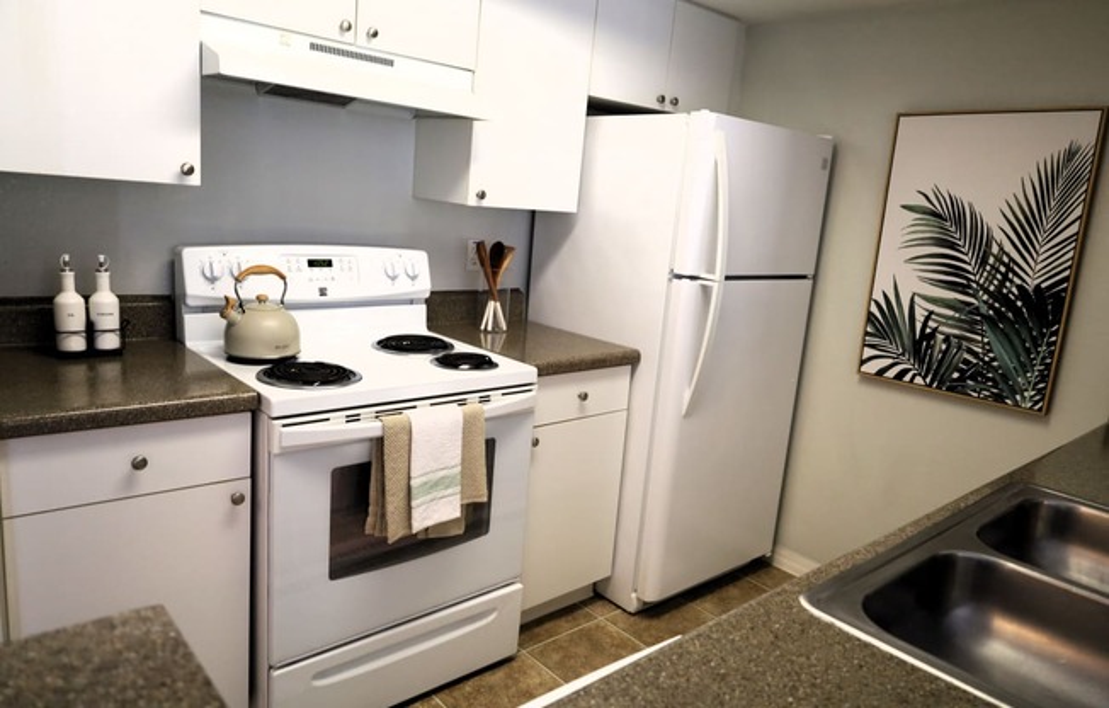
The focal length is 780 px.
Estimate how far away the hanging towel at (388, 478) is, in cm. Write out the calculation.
Opposite edges: (388, 415), (389, 543)
Real size: about 30.7 cm
Size in pixels = sqrt((389 - 388)^2 + (543 - 415)^2) = 128 px
Depth = focal length * real size / size in pixels = 780 * 30.7 / 128 = 187.1 cm
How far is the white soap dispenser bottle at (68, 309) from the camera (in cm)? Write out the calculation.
Opposite edges: (66, 254), (71, 354)
Real size: about 24.3 cm
Size in pixels = sqrt((71 - 66)^2 + (354 - 254)^2) = 100 px
Depth = focal length * real size / size in pixels = 780 * 24.3 / 100 = 189.5 cm
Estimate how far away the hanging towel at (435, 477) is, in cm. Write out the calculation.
Opposite edges: (434, 407), (437, 526)
Real size: about 29.3 cm
Size in pixels = sqrt((437 - 434)^2 + (526 - 407)^2) = 119 px
Depth = focal length * real size / size in pixels = 780 * 29.3 / 119 = 192.1 cm
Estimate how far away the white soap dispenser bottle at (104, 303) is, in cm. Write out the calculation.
Opposite edges: (98, 255), (109, 352)
Real size: about 24.5 cm
Size in pixels = sqrt((109 - 98)^2 + (352 - 255)^2) = 98 px
Depth = focal length * real size / size in pixels = 780 * 24.5 / 98 = 195.0 cm
